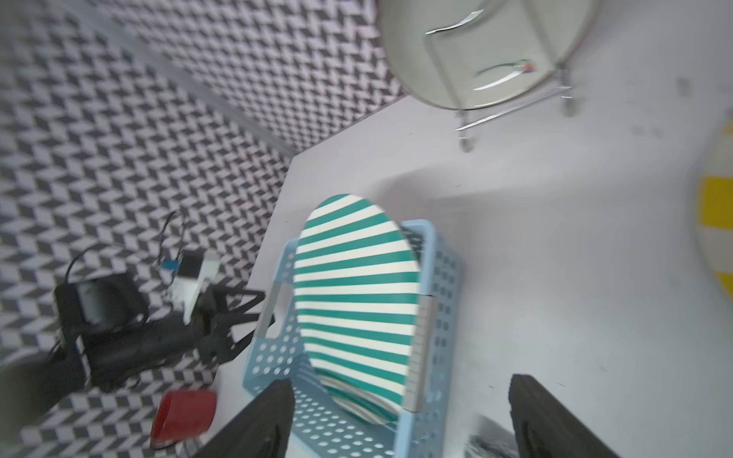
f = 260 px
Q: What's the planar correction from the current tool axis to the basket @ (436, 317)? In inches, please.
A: 1.8 in to the right / 2.7 in down
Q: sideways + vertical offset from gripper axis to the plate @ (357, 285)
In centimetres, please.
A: 2.6 cm to the left / 8.8 cm down
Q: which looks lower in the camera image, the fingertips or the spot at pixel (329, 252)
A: the fingertips
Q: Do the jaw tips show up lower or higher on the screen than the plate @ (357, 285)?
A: lower
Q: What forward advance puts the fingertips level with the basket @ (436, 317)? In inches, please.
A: 4.1 in
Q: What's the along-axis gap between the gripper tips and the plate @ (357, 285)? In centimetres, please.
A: 17.2 cm
